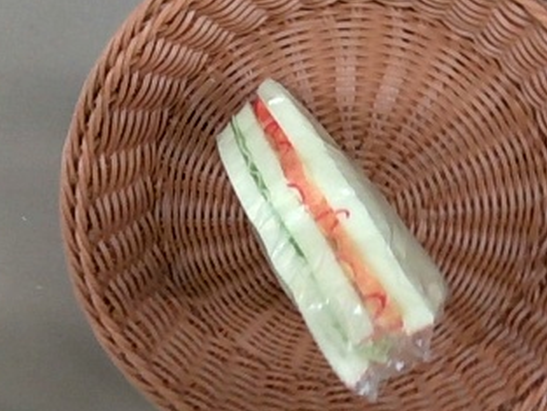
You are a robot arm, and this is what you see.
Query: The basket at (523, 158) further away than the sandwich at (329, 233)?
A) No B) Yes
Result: B
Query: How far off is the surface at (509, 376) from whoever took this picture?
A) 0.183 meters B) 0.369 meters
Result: B
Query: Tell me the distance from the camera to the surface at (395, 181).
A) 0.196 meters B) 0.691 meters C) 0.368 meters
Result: C
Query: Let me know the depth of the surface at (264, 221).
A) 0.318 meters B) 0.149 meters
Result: A
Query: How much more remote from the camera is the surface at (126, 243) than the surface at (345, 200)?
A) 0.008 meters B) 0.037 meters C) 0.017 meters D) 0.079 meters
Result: D
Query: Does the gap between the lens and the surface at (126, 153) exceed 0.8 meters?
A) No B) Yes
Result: A
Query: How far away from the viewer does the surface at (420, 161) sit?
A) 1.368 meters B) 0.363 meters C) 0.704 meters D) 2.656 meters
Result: B
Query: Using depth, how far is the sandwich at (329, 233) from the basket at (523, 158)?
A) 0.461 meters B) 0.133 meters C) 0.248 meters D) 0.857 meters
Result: B
